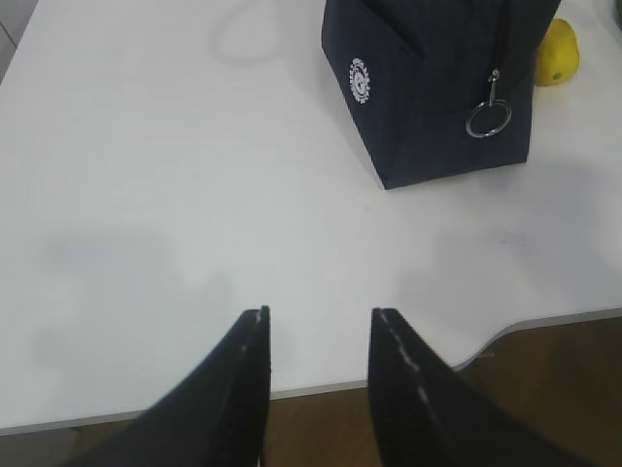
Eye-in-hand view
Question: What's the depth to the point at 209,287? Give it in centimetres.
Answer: 36.2

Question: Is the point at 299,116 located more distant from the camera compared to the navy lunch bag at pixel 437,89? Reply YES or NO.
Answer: YES.

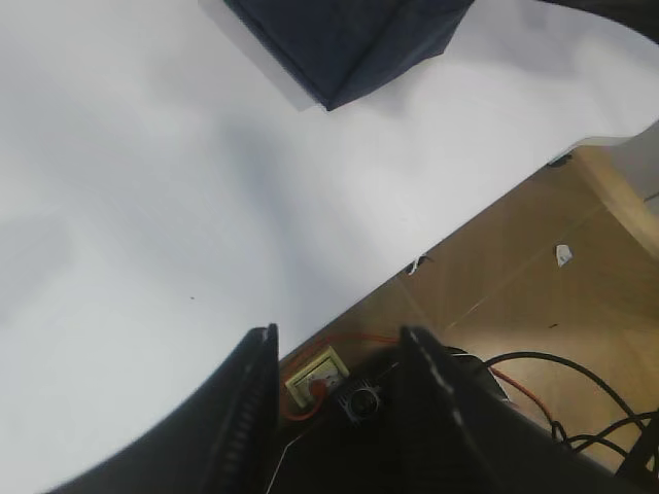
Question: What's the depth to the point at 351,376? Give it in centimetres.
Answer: 102.4

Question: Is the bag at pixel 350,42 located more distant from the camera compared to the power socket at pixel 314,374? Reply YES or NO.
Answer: NO.

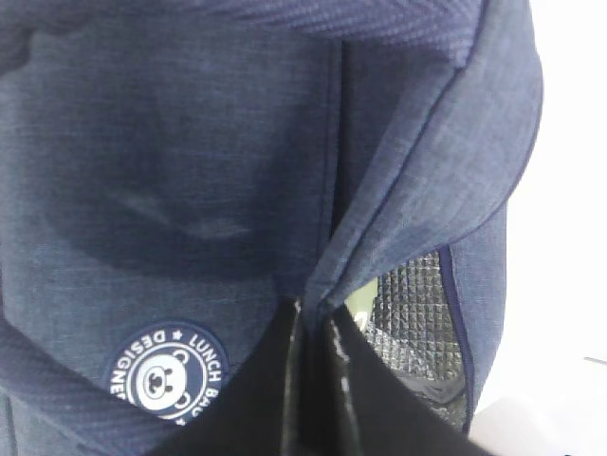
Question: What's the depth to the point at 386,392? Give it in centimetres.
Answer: 7.7

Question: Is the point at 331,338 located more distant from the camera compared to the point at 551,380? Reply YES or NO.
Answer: NO.

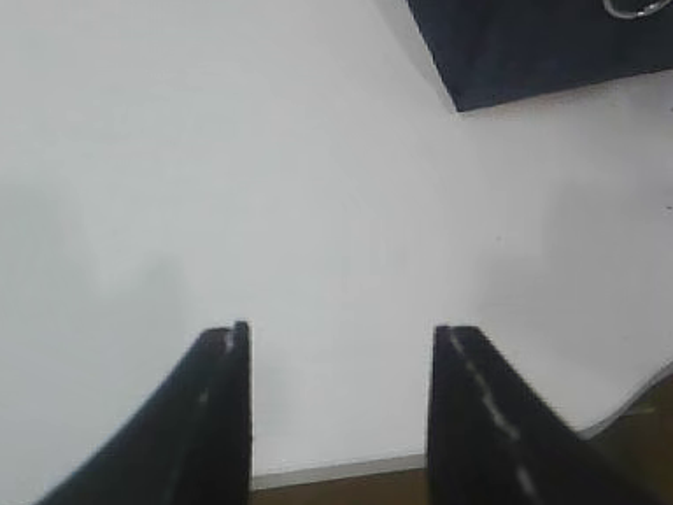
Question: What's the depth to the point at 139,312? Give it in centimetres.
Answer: 35.9

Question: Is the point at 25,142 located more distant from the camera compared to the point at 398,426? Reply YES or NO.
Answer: YES.

